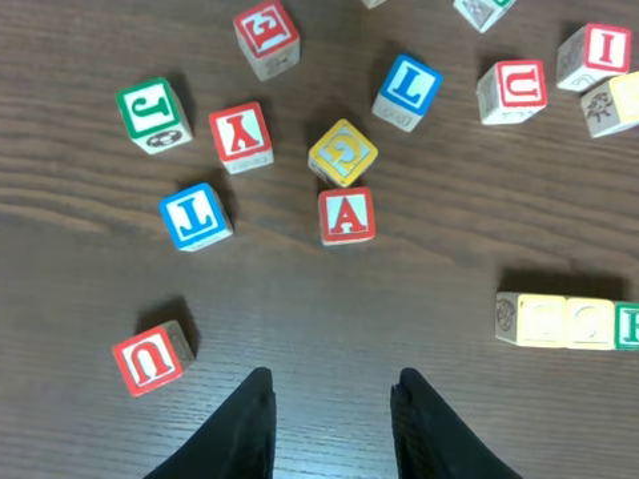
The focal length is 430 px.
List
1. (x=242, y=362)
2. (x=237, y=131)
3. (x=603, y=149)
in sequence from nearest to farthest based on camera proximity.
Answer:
1. (x=237, y=131)
2. (x=242, y=362)
3. (x=603, y=149)

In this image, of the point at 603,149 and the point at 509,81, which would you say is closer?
the point at 509,81

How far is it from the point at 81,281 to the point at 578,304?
30.2cm

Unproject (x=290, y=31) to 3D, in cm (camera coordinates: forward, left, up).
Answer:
(25.6, 1.7, 12.3)

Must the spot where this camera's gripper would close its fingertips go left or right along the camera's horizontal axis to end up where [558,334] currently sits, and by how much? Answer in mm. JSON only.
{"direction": "right", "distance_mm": 140}

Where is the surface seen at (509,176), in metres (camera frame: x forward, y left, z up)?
(0.288, -0.128, 0.043)

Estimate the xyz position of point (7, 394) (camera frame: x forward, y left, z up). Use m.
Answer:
(0.262, 0.188, -0.093)

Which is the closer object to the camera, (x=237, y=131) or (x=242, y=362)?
(x=237, y=131)

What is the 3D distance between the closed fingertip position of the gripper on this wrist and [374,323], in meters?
0.185

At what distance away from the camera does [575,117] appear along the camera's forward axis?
293 mm

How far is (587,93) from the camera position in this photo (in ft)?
0.933

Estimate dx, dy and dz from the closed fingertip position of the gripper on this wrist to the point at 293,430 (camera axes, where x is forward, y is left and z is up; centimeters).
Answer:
(17.4, 1.8, -8.5)

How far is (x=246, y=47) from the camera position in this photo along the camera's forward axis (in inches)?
10.20

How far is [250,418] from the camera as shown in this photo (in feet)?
0.241

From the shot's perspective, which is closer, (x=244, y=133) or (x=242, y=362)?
(x=244, y=133)

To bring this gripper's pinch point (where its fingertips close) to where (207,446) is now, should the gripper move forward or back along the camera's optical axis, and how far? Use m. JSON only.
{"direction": "back", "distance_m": 0.033}

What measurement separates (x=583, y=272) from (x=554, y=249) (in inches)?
1.00

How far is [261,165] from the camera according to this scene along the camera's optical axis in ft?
0.917

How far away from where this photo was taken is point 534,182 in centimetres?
28.8

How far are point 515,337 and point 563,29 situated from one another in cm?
21.8

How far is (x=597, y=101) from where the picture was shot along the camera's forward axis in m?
0.277

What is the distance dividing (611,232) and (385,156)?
0.164m

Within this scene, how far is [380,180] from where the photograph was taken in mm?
283

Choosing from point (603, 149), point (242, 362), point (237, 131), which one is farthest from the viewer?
point (603, 149)

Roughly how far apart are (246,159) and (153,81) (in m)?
0.069

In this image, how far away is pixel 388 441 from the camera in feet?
0.891

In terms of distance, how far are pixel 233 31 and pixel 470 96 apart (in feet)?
0.539
